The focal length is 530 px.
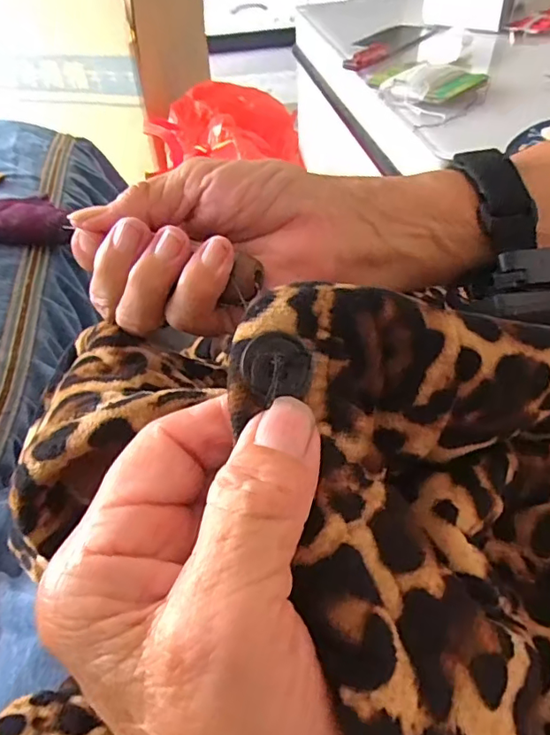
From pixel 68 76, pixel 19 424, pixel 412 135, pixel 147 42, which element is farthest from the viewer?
pixel 147 42

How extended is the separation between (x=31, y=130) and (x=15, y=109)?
27.51 inches

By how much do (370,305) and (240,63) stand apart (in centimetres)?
265.5

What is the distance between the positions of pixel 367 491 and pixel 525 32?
3.487 ft

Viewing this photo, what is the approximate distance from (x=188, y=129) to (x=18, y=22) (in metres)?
0.432

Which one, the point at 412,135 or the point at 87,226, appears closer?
the point at 87,226

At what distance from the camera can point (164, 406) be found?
0.165 meters

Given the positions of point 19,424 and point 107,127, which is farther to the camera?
point 107,127

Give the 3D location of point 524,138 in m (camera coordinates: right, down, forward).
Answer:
(0.247, -0.226, 0.522)

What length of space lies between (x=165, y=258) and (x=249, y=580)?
5.47 inches

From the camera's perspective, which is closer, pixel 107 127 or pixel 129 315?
pixel 129 315

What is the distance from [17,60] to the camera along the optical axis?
128.0cm

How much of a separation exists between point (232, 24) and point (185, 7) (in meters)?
1.066

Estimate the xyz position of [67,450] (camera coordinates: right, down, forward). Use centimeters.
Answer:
(-6.3, 2.5, 16.1)

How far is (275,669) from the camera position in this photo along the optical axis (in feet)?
0.338

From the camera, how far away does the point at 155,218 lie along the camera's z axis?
22.3 centimetres

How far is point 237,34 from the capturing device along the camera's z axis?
241.1 centimetres

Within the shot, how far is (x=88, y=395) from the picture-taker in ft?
0.592

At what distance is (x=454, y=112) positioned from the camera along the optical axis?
67.5 centimetres

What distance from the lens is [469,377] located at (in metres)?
0.170

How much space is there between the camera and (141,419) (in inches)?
6.42

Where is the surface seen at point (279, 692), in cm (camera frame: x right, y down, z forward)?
(0.1, 6.3, 10.2)

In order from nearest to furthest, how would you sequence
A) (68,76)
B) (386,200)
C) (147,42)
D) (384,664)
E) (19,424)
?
(384,664) < (386,200) < (19,424) < (68,76) < (147,42)
